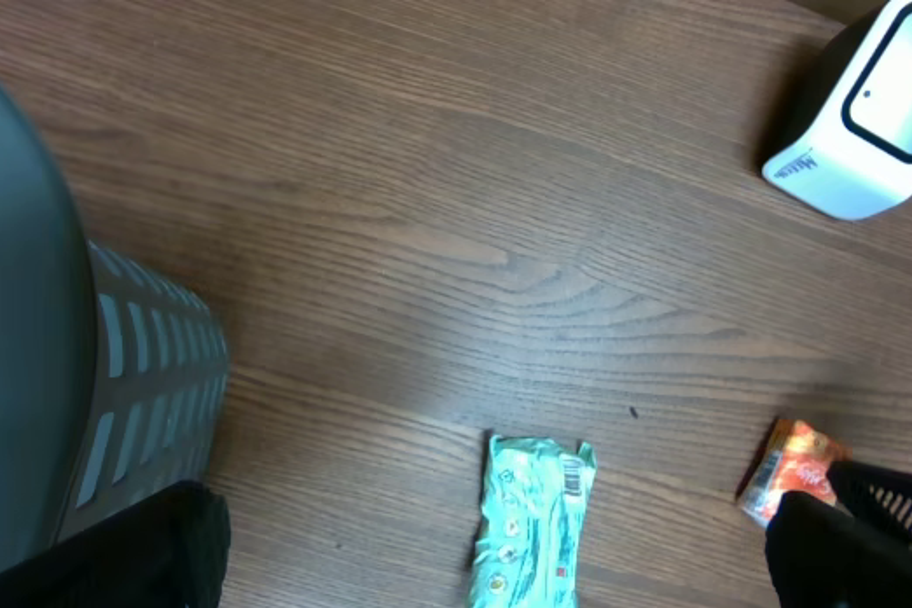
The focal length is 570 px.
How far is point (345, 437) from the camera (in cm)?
37.6
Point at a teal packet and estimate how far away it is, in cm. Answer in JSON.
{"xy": [537, 474], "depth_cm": 37.1}
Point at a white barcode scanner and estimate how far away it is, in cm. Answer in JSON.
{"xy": [905, 69], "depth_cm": 35.6}
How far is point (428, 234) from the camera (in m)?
0.389
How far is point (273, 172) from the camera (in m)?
0.375
